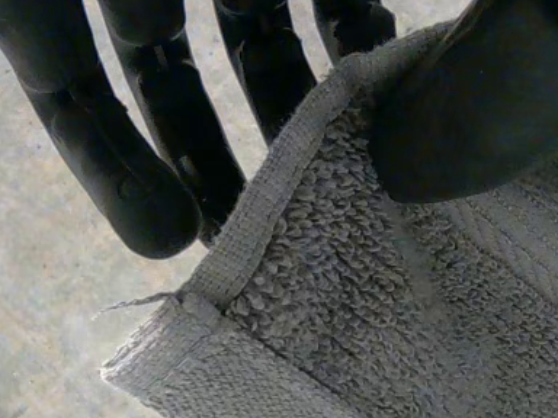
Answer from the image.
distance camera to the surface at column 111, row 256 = 69.1 cm
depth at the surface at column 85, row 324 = 68.7 cm
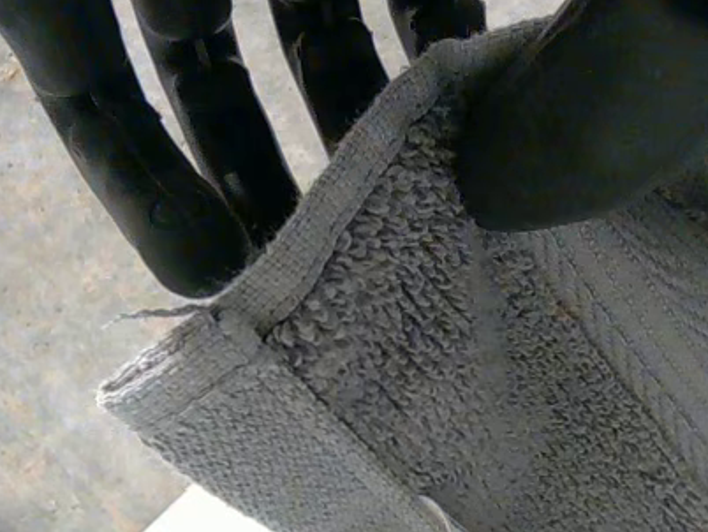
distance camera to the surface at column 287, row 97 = 71.3 cm
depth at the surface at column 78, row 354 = 68.4 cm
